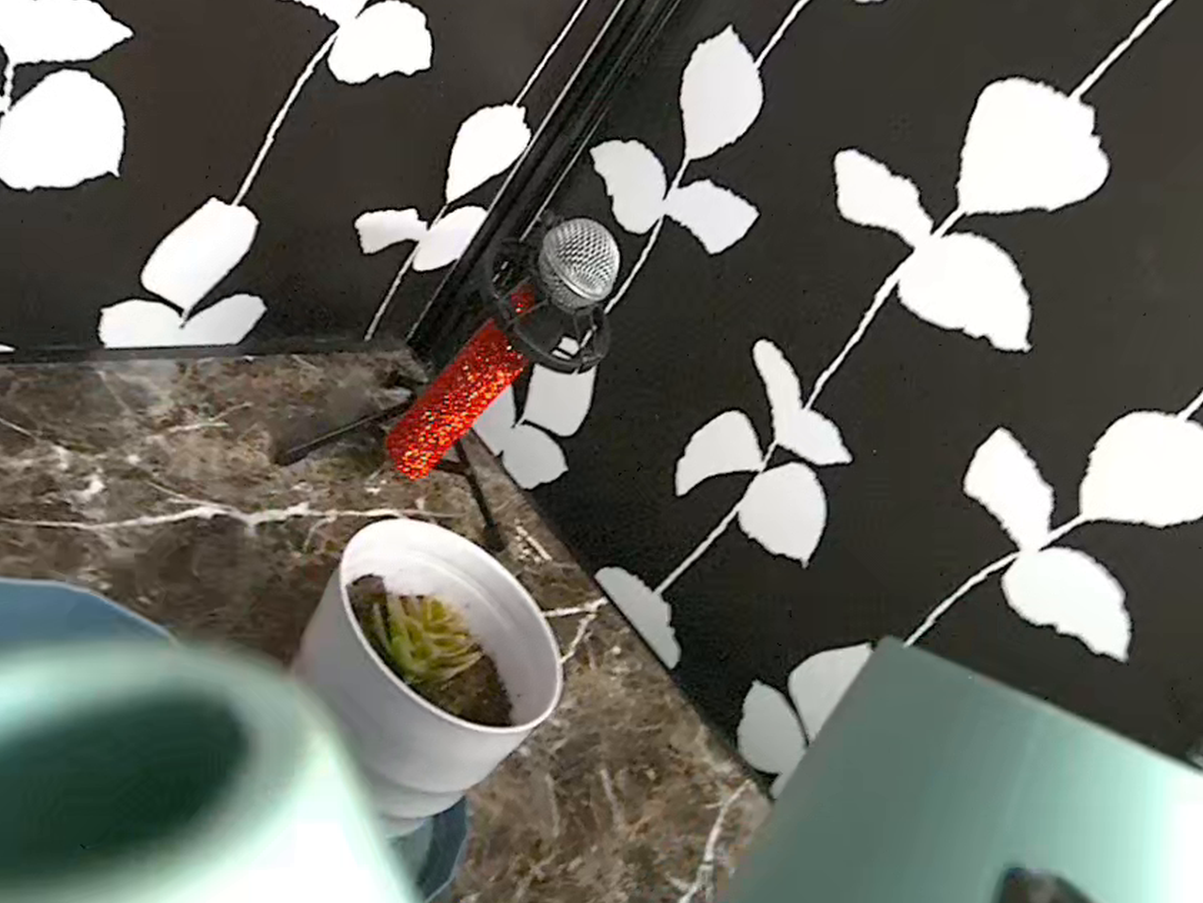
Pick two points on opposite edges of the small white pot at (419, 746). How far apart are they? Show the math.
True span ≈ 12.9 cm
Edges: (354, 536), (492, 769)
Apparent span = sqrt((492 - 354)^2 + (769 - 536)^2) = 271 px
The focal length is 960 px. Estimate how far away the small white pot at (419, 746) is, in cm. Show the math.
Distance from the camera = focal length * true span / apparent span = 960 * 12.9 / 271 = 45.7 cm
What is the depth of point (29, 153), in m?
0.55
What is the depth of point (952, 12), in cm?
74.5
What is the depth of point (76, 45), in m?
0.53
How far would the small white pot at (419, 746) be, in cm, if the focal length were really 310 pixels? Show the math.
Distance from the camera = focal length * true span / apparent span = 310 * 12.9 / 271 = 14.8 cm
